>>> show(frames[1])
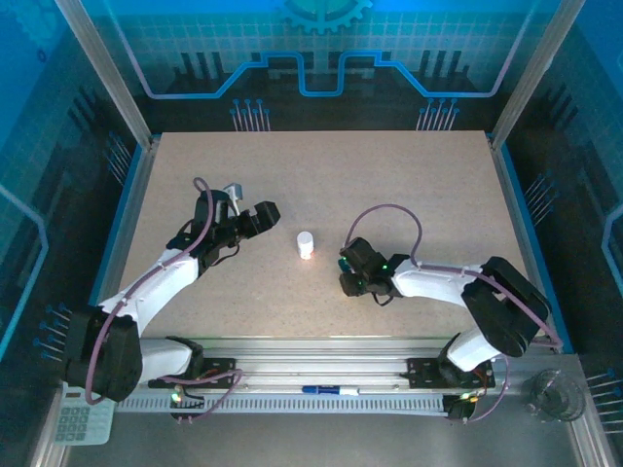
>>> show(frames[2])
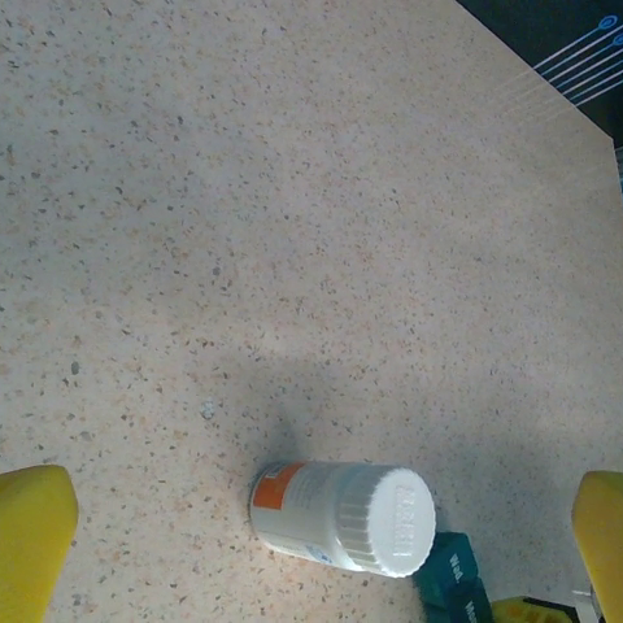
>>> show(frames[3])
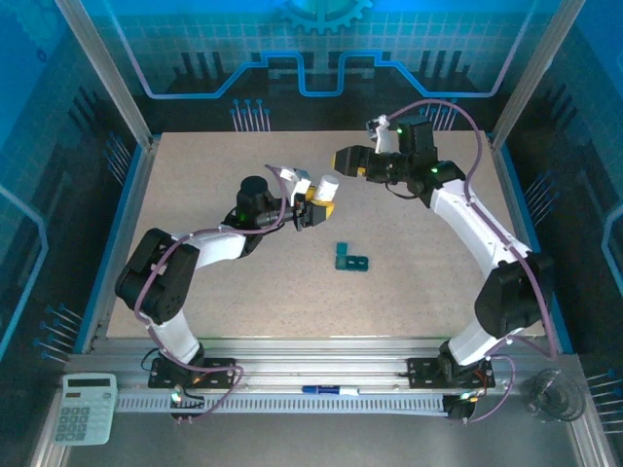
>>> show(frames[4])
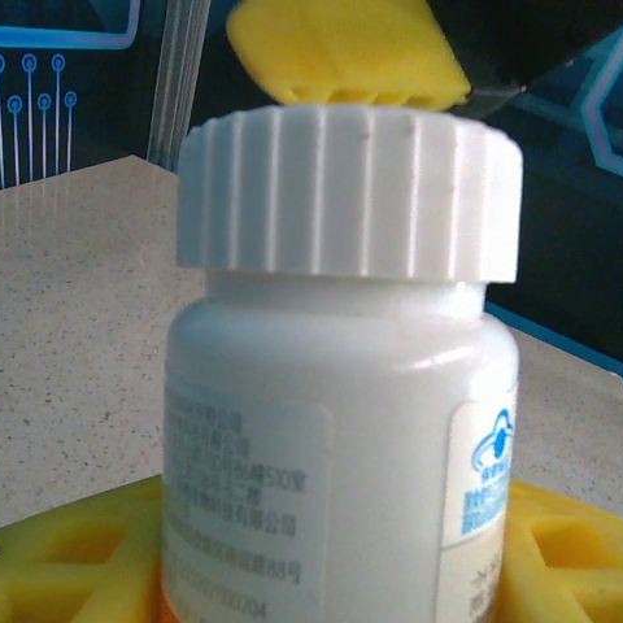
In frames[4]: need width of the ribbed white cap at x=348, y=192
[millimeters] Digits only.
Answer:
15
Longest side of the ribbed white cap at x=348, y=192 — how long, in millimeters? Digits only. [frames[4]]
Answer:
37
